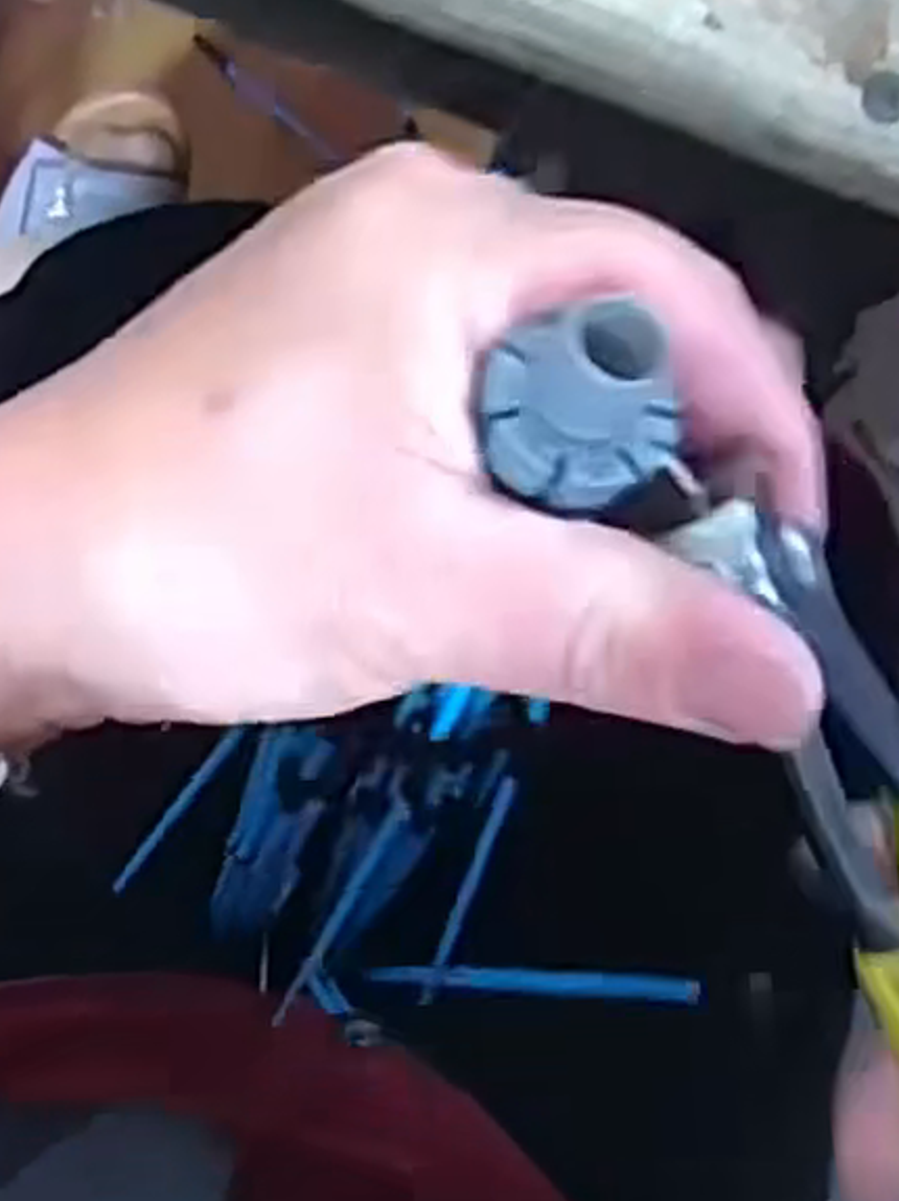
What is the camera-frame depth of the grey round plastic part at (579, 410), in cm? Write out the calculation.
Edge pixels: (596, 300), (596, 523)
True size across the view ≈ 2.7 cm
Size in the image = 523 - 300 = 223 px
Focal length ≈ 1490 px
Depth = focal length · true size / size in the image = 1490 · 2.7 / 223 = 18.0 cm
